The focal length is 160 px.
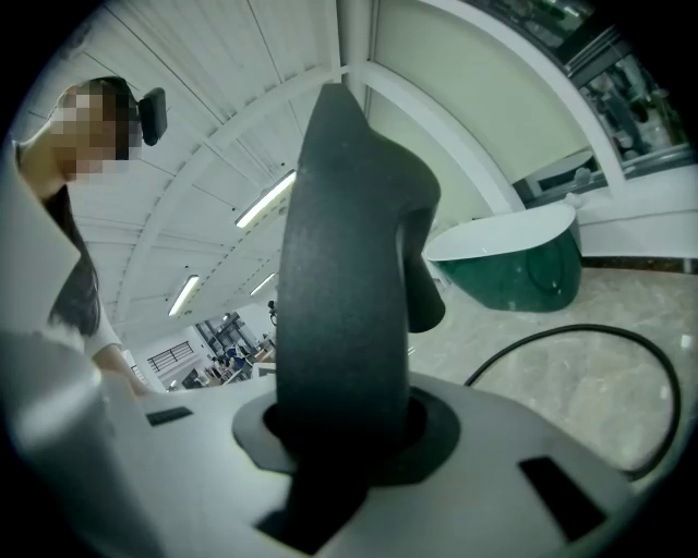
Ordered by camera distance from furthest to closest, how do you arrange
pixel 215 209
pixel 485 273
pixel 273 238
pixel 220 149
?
pixel 273 238 → pixel 215 209 → pixel 220 149 → pixel 485 273

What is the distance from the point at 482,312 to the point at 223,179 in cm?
314.5

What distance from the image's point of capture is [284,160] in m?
2.00

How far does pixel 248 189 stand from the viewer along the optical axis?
79.64 inches

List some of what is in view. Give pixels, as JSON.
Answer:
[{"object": "black hose", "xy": [576, 328]}, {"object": "black nozzle", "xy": [344, 271]}]

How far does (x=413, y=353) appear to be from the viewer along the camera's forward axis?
4.577 ft

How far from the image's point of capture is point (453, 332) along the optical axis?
4.074ft

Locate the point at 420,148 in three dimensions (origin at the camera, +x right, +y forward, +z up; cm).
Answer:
(78.7, 145.9, 145.7)

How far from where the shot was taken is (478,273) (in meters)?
0.96

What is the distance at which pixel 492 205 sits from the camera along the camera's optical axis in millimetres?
1094

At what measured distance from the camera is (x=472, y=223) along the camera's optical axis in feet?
4.35

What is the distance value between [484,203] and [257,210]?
110.53 inches

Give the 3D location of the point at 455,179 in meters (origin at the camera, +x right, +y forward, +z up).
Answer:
(1.093, 1.372, 1.039)

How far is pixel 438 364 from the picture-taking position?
1.07 metres

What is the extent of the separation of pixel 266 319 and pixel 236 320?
72.57 inches

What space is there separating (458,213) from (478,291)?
42.67 inches

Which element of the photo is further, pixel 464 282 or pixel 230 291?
pixel 230 291

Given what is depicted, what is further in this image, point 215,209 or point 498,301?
point 215,209
